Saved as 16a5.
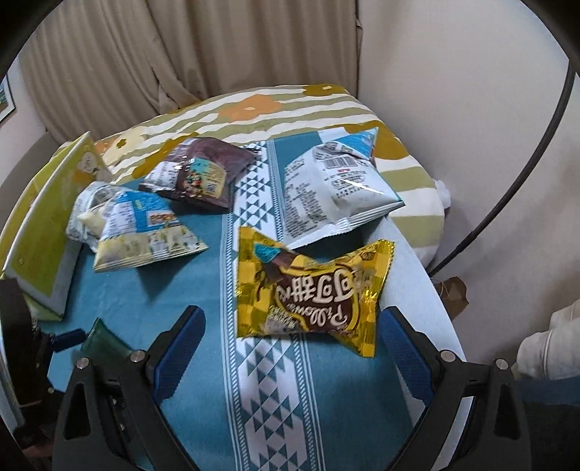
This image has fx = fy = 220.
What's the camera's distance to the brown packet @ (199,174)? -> Approx. 20.7 cm.
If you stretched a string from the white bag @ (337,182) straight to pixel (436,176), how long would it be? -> Approx. 66.5 cm.
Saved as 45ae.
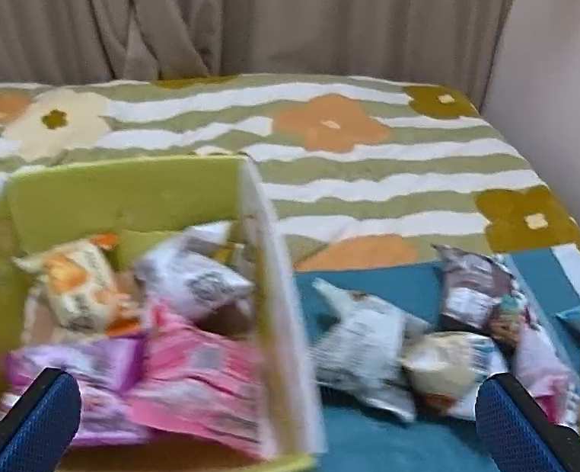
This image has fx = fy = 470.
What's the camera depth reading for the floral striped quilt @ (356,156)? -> Approx. 102.2 cm.
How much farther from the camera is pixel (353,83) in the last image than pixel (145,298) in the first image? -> 110.2 cm.
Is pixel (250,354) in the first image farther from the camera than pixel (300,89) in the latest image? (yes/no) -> No.
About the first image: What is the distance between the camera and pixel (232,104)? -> Approx. 80.6 cm.
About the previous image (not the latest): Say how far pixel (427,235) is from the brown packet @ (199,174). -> Approx. 44.2 cm.
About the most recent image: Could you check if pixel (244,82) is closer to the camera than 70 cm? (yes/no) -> No.
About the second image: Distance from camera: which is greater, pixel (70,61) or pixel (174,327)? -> Pixel (70,61).
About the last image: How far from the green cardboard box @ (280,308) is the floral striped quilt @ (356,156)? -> Approx. 75.9 cm.
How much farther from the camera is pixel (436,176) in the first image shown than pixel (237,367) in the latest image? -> 28.1 cm.
